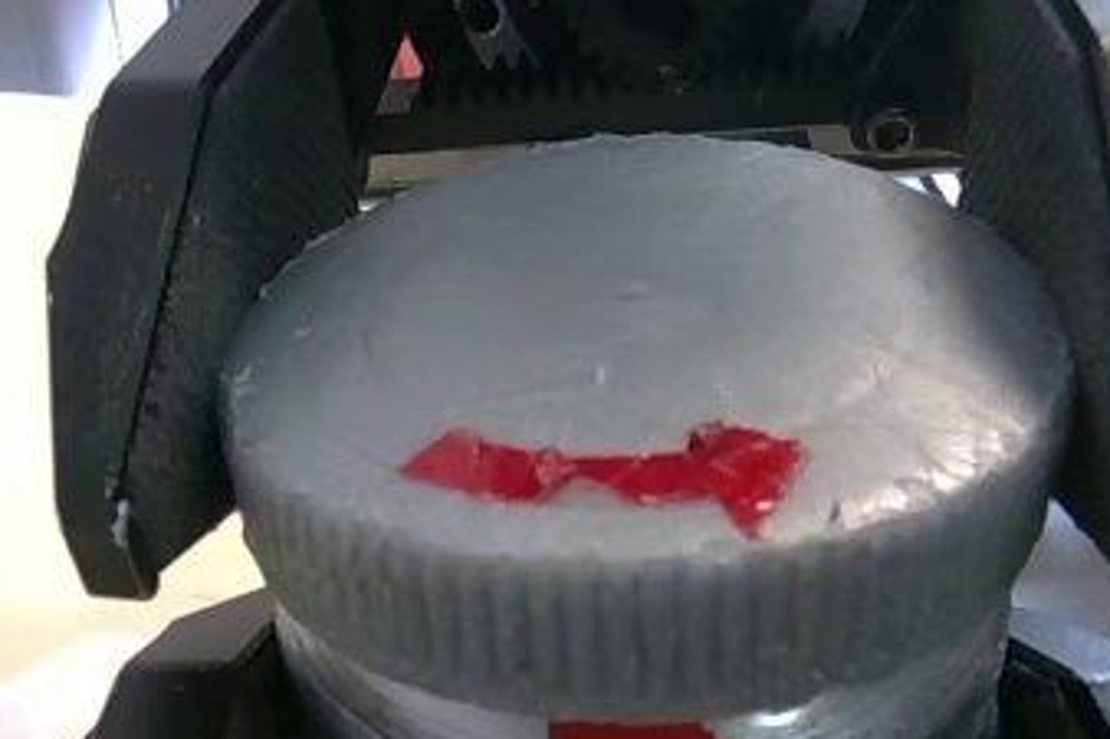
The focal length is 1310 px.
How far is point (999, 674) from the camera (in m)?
0.074
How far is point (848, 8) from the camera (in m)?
0.113
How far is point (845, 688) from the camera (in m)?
0.061
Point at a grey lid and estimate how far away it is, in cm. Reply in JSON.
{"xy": [615, 293], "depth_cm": 7.3}
